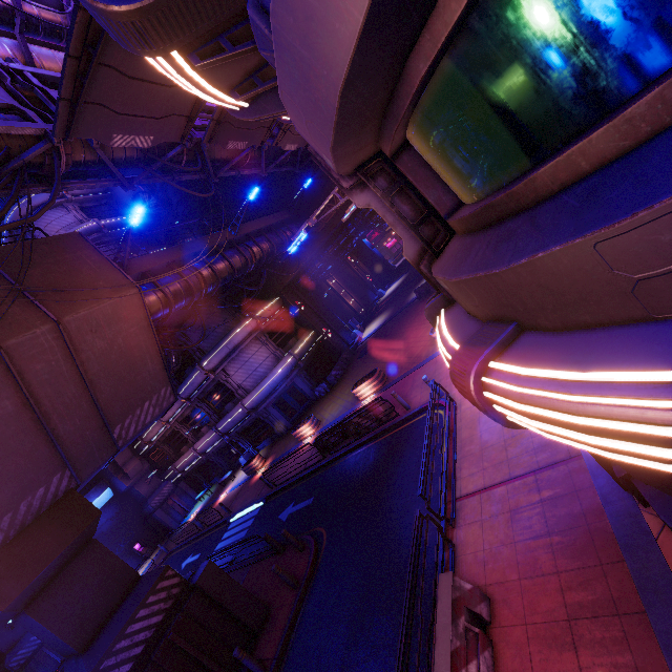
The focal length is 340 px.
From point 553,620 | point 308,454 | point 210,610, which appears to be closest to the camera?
point 553,620

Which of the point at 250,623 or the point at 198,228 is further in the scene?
the point at 198,228

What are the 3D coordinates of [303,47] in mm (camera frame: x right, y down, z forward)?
(-212, -1912, 2229)

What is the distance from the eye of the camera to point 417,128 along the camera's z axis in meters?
3.20

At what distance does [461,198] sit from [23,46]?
13.7 m

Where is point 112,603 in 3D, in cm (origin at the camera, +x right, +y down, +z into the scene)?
(-643, 770, 968)

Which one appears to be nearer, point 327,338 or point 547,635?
point 547,635

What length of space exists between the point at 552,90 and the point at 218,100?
3.81m

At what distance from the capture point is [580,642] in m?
4.88

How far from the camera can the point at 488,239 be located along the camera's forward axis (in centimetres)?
297

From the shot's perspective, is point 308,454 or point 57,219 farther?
point 57,219

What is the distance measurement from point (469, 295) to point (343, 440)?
574 inches

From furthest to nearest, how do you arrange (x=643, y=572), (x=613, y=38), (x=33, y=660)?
1. (x=33, y=660)
2. (x=643, y=572)
3. (x=613, y=38)

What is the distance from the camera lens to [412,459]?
39.2 feet

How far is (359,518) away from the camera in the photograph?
461 inches

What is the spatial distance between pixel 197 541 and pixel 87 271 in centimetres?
2282

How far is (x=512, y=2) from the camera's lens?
1918mm

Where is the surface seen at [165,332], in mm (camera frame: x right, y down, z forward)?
(-8133, -175, 16016)

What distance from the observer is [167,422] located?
107ft

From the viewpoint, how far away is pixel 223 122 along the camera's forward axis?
11.1m

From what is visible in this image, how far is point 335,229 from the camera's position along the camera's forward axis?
1164 inches

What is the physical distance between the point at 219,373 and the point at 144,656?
20.2 metres

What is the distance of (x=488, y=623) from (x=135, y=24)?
9.23 metres
